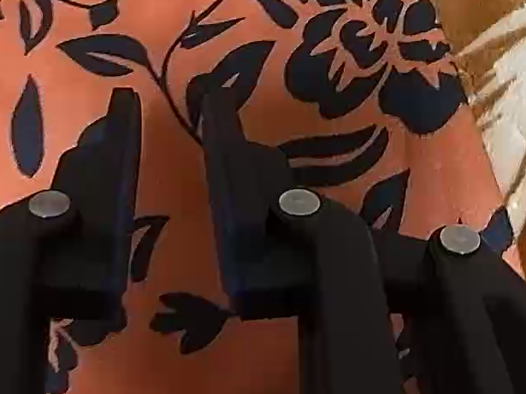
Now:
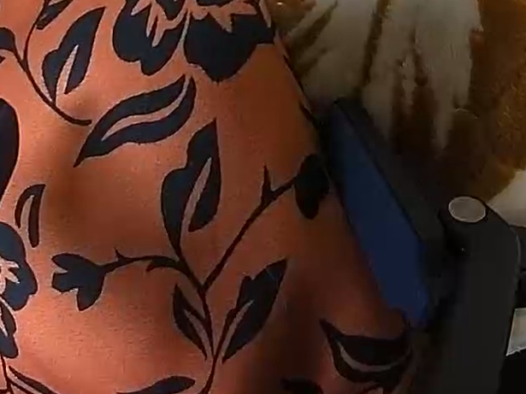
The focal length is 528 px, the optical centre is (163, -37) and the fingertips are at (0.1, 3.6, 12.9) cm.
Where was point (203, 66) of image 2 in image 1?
[403, 118]
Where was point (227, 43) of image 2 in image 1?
[433, 99]
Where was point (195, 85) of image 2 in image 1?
[388, 136]
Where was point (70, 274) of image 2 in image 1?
[180, 315]
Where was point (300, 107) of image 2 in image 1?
[490, 165]
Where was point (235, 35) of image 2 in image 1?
[442, 92]
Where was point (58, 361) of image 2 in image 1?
out of view
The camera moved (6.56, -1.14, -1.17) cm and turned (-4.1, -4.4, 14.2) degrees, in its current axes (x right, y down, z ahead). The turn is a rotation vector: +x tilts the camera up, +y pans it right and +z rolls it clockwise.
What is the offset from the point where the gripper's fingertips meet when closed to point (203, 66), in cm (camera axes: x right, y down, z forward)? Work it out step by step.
In image 1: (403, 118)
Lens distortion: too large to triangulate
Depth by eye: about 12.7 cm
Right of the camera = (x - centre x) * depth / focal length = (203 - 163) * 12.7 / 528 = 1.0 cm
Down from the camera = (y - centre y) * depth / focal length = (66 - (-37)) * 12.7 / 528 = 2.5 cm
From the fingertips = (right, down, depth) - fingertips = (1.0, 2.5, 12.7) - (0.1, 3.6, 12.9) = (0.9, -1.1, -0.2) cm
Would the fingertips close on that exact spot? maybe
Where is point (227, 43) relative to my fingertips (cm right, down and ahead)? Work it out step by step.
In image 1: (433, 99)
Lens distortion: too large to triangulate
Depth by eye: about 12.3 cm
Right of the camera = (x - centre x) * depth / focal length = (227 - 163) * 12.3 / 528 = 1.5 cm
Down from the camera = (y - centre y) * depth / focal length = (43 - (-37)) * 12.3 / 528 = 1.9 cm
From the fingertips = (right, down, depth) - fingertips = (1.5, 1.9, 12.3) - (0.1, 3.6, 12.9) = (1.4, -1.7, -0.6) cm
Would the fingertips close on that exact spot? no
